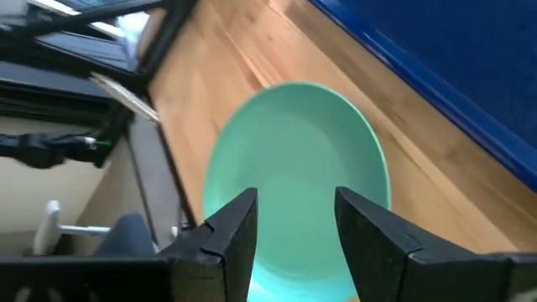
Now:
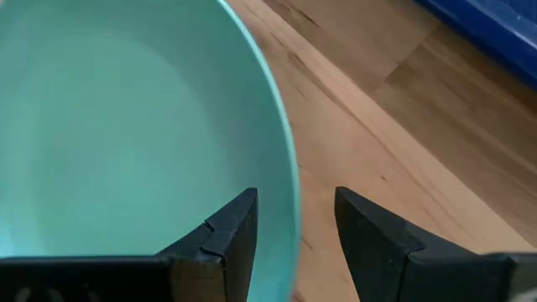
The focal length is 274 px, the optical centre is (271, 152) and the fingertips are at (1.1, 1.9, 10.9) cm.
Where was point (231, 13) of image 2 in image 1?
[358, 112]
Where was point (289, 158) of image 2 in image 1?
[386, 193]
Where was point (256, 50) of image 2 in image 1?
[372, 132]
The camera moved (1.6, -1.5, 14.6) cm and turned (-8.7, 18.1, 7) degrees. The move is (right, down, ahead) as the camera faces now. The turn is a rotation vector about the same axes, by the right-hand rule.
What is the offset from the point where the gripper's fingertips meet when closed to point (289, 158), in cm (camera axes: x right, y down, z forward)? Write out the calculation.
Match in image 1: (386, 193)
Lens distortion: small, but the shift is too small to rely on once the turn is undone
Depth by eye ≈ 11.8 cm
Right of the camera = (x - centre x) · depth / focal length = (289 - 271) · 11.8 / 274 = 0.8 cm
Down from the camera = (y - centre y) · depth / focal length = (158 - 152) · 11.8 / 274 = 0.3 cm
Offset = (right, down, depth) - fingertips = (0.8, 0.3, 11.8) - (1.1, 1.9, 10.9) = (-0.3, -1.6, 0.9) cm
Between the fingers? maybe
